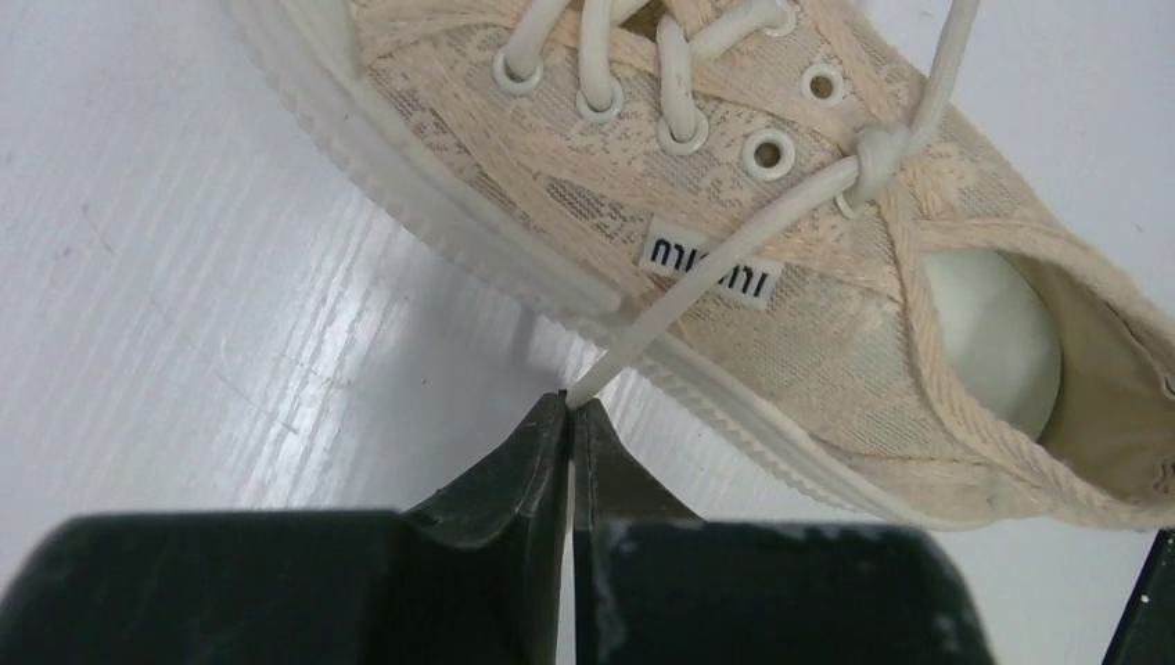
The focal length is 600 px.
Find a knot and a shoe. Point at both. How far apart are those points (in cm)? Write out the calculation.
Knot: at (883, 142), depth ≈ 10.0 cm
Shoe: at (692, 165), depth ≈ 10.4 cm
Difference across the image ≈ 3.2 cm
Depth difference = 10.4 - 10.0 = 0.4 cm
Distance = √(difference across the image² + depth difference²) = √(3.2² + 0.4²) = 3.2 cm
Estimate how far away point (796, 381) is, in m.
0.113
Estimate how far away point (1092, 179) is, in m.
0.204
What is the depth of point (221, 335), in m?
0.143
